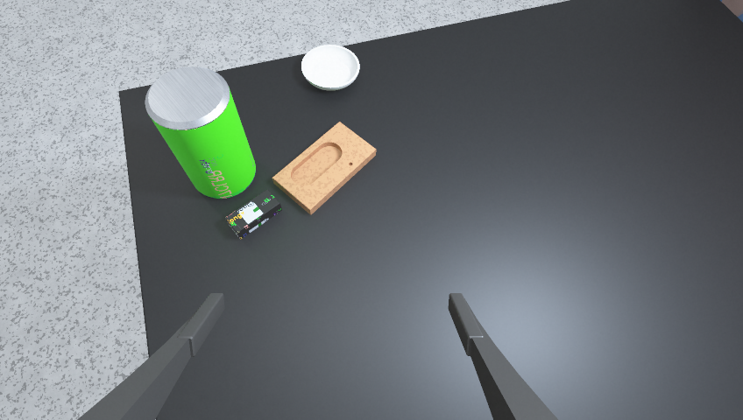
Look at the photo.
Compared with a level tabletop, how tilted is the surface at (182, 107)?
0 deg
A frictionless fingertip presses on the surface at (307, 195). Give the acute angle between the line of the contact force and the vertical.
0 deg
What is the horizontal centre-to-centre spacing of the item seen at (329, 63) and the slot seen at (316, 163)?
137 millimetres
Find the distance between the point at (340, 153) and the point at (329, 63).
137 millimetres
